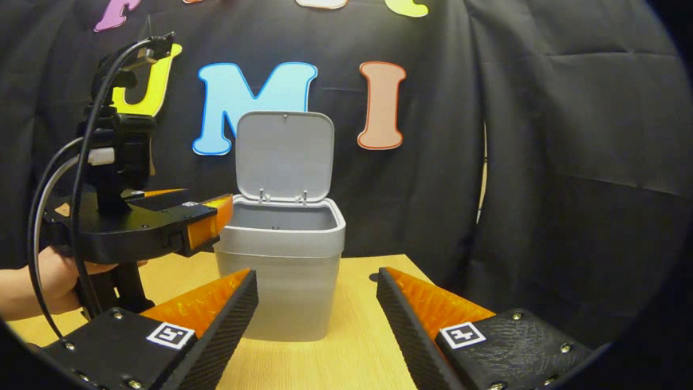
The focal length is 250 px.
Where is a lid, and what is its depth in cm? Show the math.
Position in the image: (282, 138)
Edge pixels: (235, 154), (332, 158)
Size in pixels = sqrt((332 - 235)^2 + (158 - 154)^2) = 97 px
True size: about 18.8 cm
Distance from the camera = focal length * true size / size in pixels = 250 * 18.8 / 97 = 48.5 cm
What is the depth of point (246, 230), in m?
0.306
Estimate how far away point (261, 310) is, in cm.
32.6
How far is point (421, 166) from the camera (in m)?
0.778
